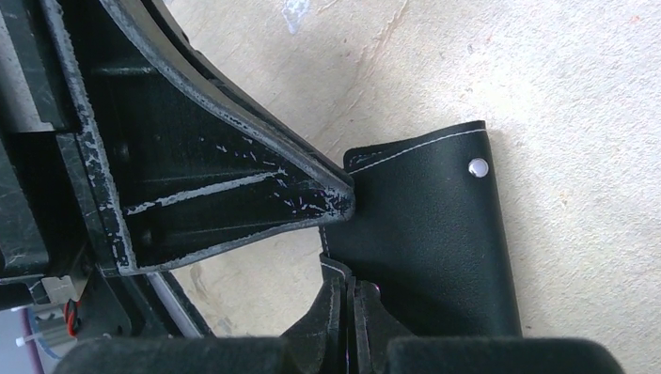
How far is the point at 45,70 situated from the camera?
0.314 ft

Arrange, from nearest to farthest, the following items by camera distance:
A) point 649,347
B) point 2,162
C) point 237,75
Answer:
point 2,162 < point 649,347 < point 237,75

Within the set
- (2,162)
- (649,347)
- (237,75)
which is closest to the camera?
(2,162)

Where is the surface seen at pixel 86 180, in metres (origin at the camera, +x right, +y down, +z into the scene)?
(-0.065, -0.002, 0.112)

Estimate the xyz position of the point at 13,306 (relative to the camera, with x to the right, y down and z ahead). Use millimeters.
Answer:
(-220, 83, 291)

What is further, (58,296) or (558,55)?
(558,55)

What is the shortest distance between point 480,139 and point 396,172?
3.3cm

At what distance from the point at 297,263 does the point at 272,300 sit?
29mm

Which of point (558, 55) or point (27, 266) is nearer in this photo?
point (27, 266)

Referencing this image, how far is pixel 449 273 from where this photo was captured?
14.1 centimetres

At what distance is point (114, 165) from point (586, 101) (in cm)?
14.9

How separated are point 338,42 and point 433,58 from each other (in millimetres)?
48

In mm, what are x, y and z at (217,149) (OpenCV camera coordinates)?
(-36, -12, 132)

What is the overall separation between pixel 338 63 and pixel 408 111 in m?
0.043

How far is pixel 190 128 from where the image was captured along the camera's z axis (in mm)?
127

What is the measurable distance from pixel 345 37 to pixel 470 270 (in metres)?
0.116

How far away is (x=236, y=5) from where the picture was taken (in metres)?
0.226

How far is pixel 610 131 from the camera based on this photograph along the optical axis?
0.129 meters

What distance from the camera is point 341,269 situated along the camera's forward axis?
6.55 inches

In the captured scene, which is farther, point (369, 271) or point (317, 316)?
point (369, 271)

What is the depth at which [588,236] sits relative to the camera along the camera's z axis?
0.438 ft

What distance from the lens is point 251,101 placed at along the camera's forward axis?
148 millimetres

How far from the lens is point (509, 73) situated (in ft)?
0.482
